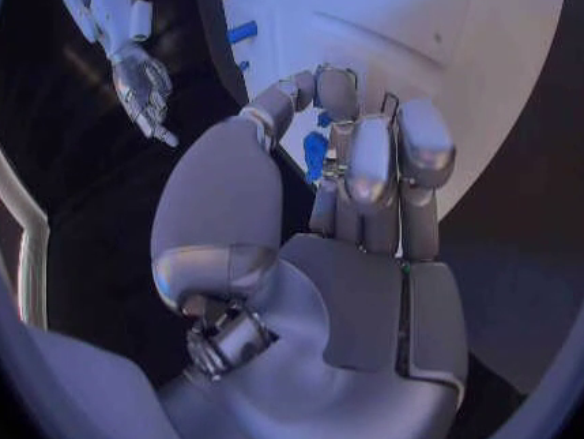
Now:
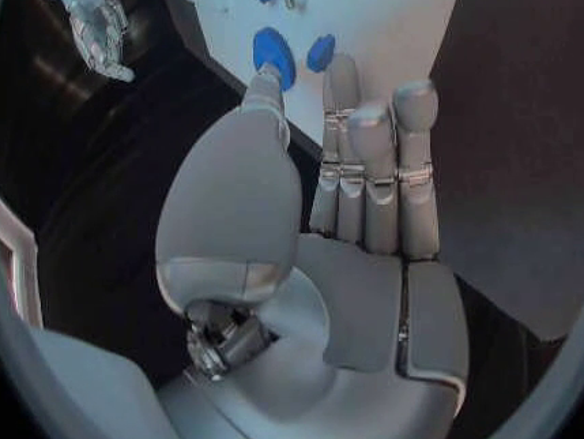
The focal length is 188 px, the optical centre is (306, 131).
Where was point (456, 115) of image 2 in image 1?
[464, 247]
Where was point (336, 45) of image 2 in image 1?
hidden
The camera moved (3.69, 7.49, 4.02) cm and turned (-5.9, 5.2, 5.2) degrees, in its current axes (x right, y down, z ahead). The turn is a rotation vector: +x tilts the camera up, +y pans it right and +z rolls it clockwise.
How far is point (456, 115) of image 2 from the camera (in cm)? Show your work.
Same point in image 1: (464, 247)
Lens distortion: too large to triangulate
Depth ≈ 11.8 cm
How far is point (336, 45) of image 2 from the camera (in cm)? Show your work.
Same point in image 1: hidden, so can't triangulate
Depth ≈ 16.2 cm
